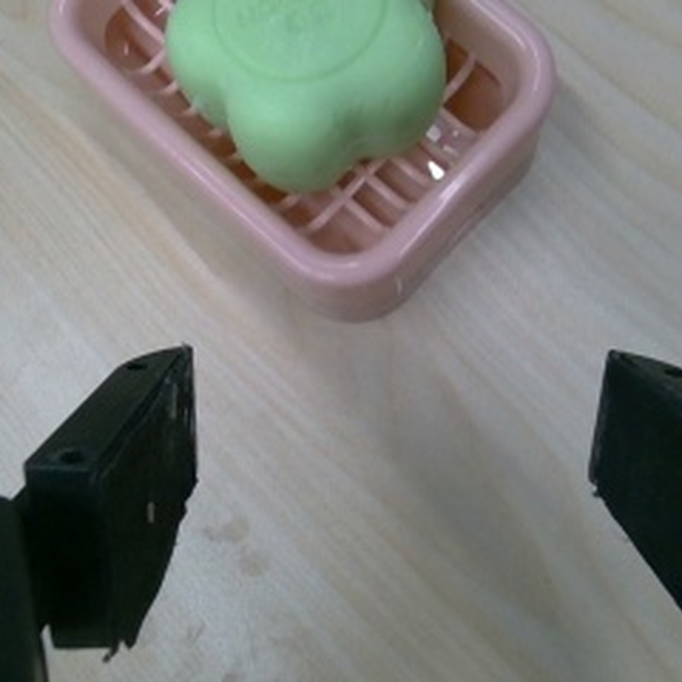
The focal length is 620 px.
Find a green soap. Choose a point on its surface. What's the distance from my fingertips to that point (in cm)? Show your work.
Where the fingertips would meet: at (383, 376), depth: about 11.2 cm
Green soap: at (311, 75), depth: about 13.0 cm
Forward = object depth - fingertip depth = 13.0 - 11.2 = 1.8 cm
Right of the fingertips: about -1.4 cm
Down from the fingertips: about -6.3 cm
Straight-line distance = sqrt(forward^2 + right^2 + down^2) = sqrt(1.8^2 + (-1.4)^2 + (-6.3)^2) = 6.7 cm
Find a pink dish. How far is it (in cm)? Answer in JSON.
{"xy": [328, 234], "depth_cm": 16.1}
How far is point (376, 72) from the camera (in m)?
0.130
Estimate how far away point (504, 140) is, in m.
0.144
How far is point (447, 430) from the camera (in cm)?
16.7
